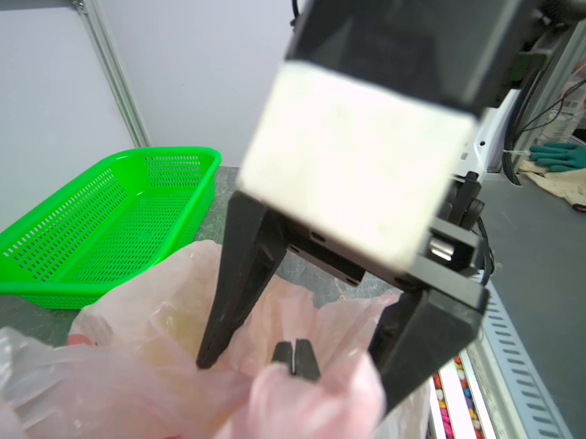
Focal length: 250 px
the spot at 157,27 distance to camera: 592 millimetres.
the spot at 547,205 depth from viewpoint: 552 millimetres.
depth of the spot at 518,357: 320 millimetres.
deeper of the spot at 114,61 and the spot at 67,55: The spot at 114,61.
